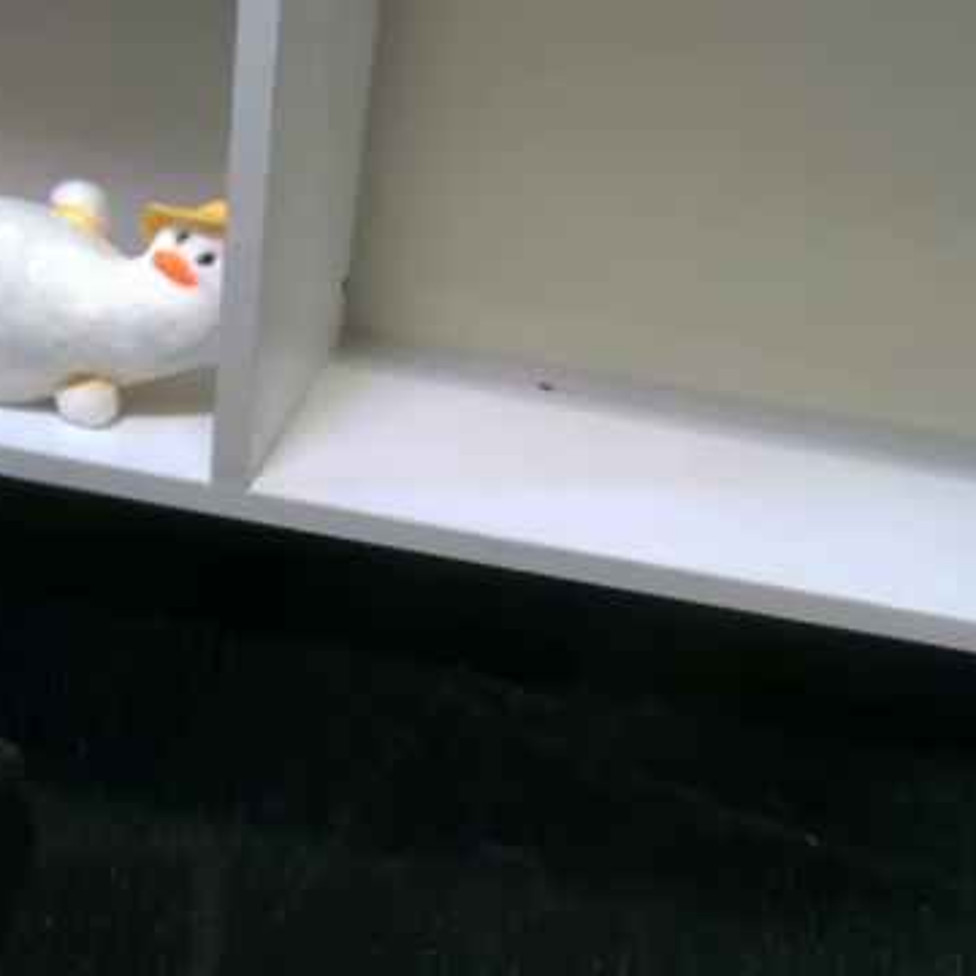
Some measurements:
(1) To close the horizontal gap between the white duck plush and the gripper by moving only the gripper, should it be shifted right or left?
a) right b) left
Solution: b
(2) To nudge the white duck plush with the gripper, which way should the gripper head, right or left, from the camera's view?
a) left b) right
Solution: a
